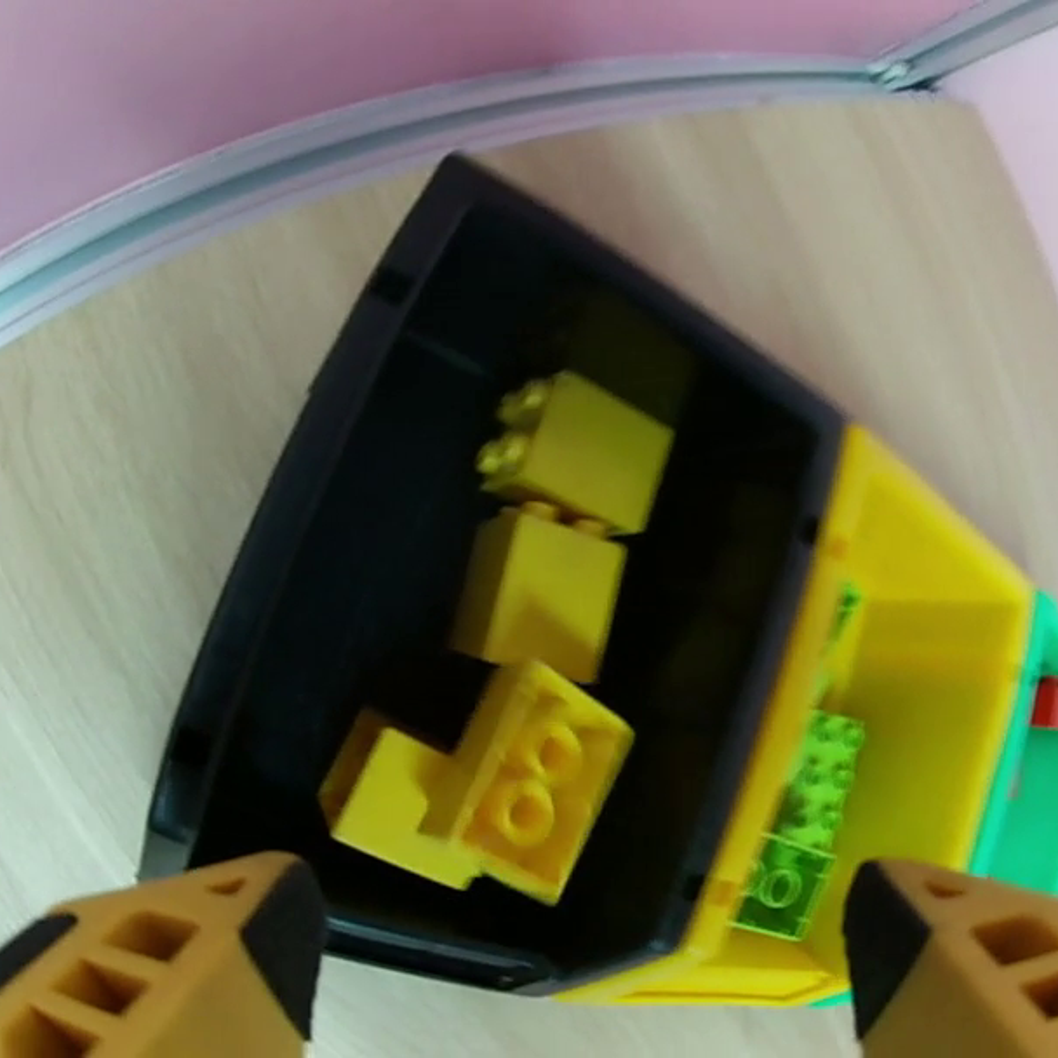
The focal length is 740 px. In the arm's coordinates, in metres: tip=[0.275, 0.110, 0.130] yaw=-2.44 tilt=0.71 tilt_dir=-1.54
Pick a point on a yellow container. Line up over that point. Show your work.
Yellow container: at (928, 658)
Where the gripper would land: (407, 758)
Gap right in the picture ≈ 0.194 m
Gap up in the picture ≈ 0.014 m
Picture right, in the arm's axes = (cos(yaw), sin(yaw)) = (cos(-2.44), sin(-2.44)) = (-0.764, -0.645)
Picture up, in the arm's axes = (-sin(yaw), cos(yaw)) = (0.645, -0.764)
Move = gap right × picture right + gap up × picture up = 0.194 × (-0.764, -0.645) + 0.014 × (0.645, -0.764) = (-0.139, -0.136) m
Target = tip + move = (0.275, 0.110) + (-0.139, -0.136) = (0.136, -0.026) m
Length of the move = √((-0.139)² + (-0.136)²) = 0.194 m
Lined up before the move (within 0.02 m)? 0.194 ≥ 0.02, so no
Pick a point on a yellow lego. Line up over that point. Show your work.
Yellow lego: at (536, 763)
Where the gripper would land: (407, 758)
Gap right in the picture ≈ 0.025 m
Gap up in the picture ≈ 0.002 m
Picture right, in the arm's axes = (cos(yaw), sin(yaw)) = (cos(-2.44), sin(-2.44)) = (-0.764, -0.645)
Picture up, in the arm's axes = (-sin(yaw), cos(yaw)) = (0.645, -0.764)
Move = gap right × picture right + gap up × picture up = 0.025 × (-0.764, -0.645) + 0.002 × (0.645, -0.764) = (-0.018, -0.018) m
Target = tip + move = (0.275, 0.110) + (-0.018, -0.018) = (0.257, 0.092) m
Length of the move = √((-0.018)² + (-0.018)²) = 0.025 m
Lined up before the move (within 0.02 m)? 0.025 ≥ 0.02, so no
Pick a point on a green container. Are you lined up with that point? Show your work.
Green container: at (1048, 770)
Where the gripper would land: (407, 758)
Gap right in the picture ≈ 0.298 m
Gap up in the picture ≈ -0.050 m
Picture right, in the arm's axes = (cos(yaw), sin(yaw)) = (cos(-2.44), sin(-2.44)) = (-0.764, -0.645)
Picture up, in the arm's axes = (-sin(yaw), cos(yaw)) = (0.645, -0.764)
Move = gap right × picture right + gap up × picture up = 0.298 × (-0.764, -0.645) + (-0.050) × (0.645, -0.764) = (-0.260, -0.154) m
Target = tip + move = (0.275, 0.110) + (-0.260, -0.154) = (0.015, -0.044) m
Length of the move = √((-0.260)² + (-0.154)²) = 0.302 m
Lined up (within 0.02 m)? 0.302 ≥ 0.02, so no
